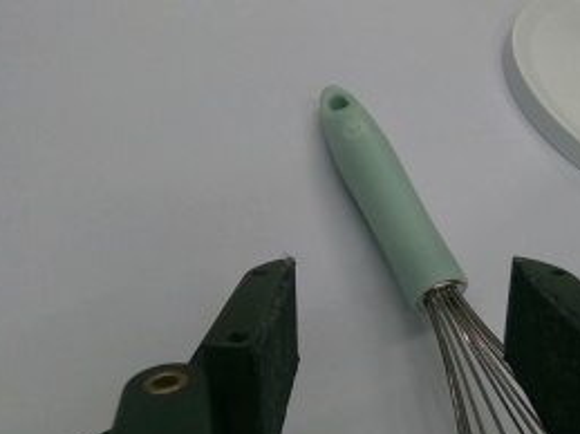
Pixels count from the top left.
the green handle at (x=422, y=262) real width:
2.2 cm
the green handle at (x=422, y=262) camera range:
16.9 cm
